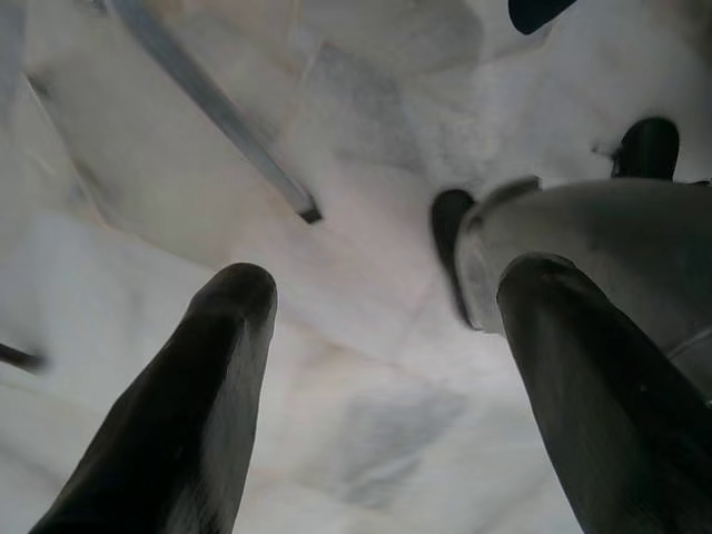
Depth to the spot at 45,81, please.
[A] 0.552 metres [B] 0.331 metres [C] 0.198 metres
[A]
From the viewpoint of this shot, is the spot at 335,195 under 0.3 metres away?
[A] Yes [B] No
[B]
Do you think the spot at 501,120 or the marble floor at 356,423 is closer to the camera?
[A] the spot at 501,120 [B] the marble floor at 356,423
[A]
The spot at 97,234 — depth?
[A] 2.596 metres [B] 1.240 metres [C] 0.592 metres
[C]
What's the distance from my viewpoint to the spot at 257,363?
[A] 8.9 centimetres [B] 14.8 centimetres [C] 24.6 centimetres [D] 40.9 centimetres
[A]
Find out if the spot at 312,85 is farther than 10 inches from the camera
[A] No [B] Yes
[B]
